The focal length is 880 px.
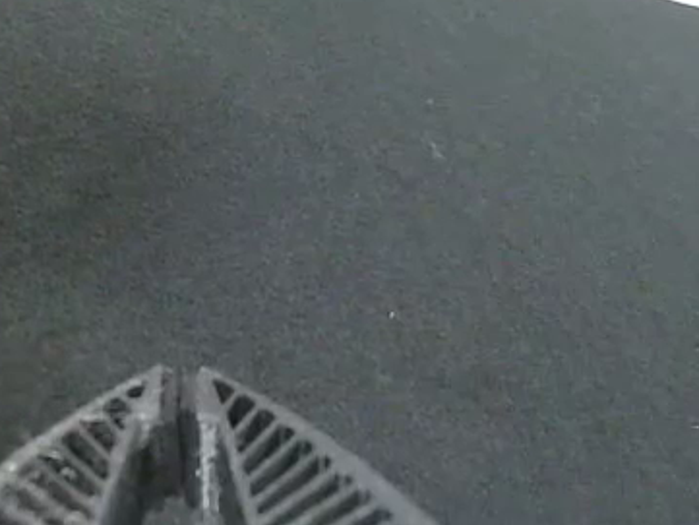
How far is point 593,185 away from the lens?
35.3cm

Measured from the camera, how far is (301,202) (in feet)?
0.950

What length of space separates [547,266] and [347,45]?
0.122m

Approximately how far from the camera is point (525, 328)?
28.9 cm

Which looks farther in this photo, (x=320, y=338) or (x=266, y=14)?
(x=266, y=14)

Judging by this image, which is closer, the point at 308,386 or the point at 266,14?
the point at 308,386

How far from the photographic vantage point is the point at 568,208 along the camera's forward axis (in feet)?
1.107

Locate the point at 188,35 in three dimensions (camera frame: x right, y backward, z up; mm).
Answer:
(-61, -328, 86)

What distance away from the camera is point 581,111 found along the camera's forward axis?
0.386 meters

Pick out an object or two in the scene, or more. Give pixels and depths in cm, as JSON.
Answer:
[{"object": "bare table", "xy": [405, 134], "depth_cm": 33.2}]

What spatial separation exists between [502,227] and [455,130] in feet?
0.161

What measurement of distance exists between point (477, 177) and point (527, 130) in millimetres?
44

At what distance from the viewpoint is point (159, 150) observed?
28.3 centimetres

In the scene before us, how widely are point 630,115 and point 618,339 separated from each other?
0.138m

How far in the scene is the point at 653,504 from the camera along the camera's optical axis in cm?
26.2

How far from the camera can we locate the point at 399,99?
13.62 inches

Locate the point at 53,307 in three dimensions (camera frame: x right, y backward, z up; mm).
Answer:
(-81, -232, -12)
